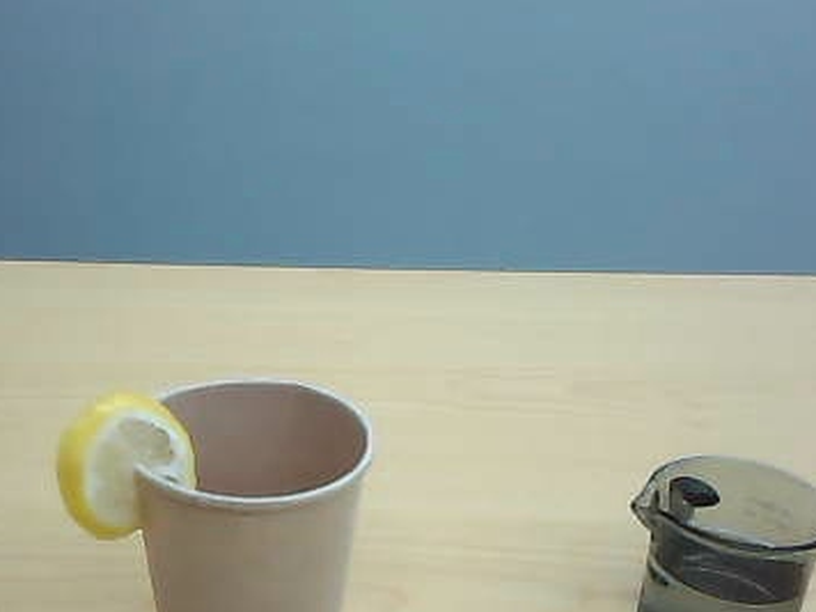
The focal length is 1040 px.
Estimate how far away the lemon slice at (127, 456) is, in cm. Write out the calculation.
Physical size ≈ 4.0 cm
Opposite edges: (64, 506), (176, 418)
Size in pixels = √((176 − 64)² + (506 − 418)²) = 142 px
Depth = focal length × physical size / size in pixels = 1040 × 4.0 / 142 = 29.3 cm
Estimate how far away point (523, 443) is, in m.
0.503
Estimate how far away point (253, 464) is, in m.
0.341
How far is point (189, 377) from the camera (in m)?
0.559
